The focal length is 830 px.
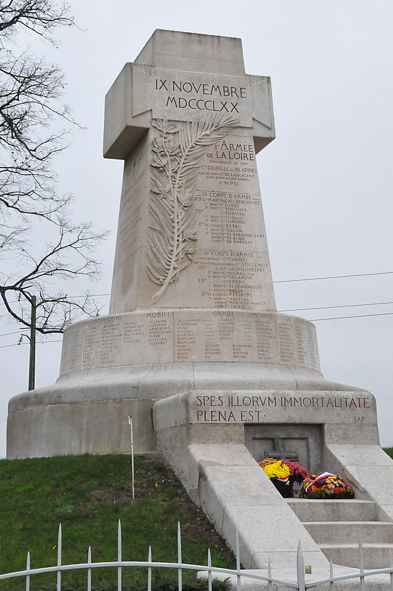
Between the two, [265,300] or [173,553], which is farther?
[265,300]

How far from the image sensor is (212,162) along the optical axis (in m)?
15.2

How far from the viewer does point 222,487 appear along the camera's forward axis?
31.9 ft

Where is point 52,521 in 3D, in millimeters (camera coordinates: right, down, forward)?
(-1630, 2561, 9422)

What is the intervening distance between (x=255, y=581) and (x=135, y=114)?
33.8 ft

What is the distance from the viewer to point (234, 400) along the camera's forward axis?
11078 millimetres

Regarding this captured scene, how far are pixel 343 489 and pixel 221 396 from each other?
1957mm

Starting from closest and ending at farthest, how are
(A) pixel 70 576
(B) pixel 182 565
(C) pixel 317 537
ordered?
(B) pixel 182 565 < (A) pixel 70 576 < (C) pixel 317 537

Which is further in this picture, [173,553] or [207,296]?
[207,296]

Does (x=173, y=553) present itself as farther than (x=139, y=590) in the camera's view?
Yes

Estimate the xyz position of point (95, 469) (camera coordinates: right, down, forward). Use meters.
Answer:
(-1.36, 2.35, 11.27)

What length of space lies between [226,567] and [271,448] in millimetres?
3284

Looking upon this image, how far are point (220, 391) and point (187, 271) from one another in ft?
12.8

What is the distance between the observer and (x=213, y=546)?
891 cm

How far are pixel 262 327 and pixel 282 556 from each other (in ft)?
20.1

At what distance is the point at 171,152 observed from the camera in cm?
1504

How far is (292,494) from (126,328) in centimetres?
440

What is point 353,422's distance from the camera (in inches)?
459

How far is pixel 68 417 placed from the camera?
13.2m

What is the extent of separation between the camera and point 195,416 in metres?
10.8

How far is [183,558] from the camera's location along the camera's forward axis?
27.5 feet

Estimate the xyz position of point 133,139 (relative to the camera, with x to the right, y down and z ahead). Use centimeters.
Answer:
(-119, -294, 1573)

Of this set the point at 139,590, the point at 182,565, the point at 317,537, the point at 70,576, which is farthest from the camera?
the point at 317,537
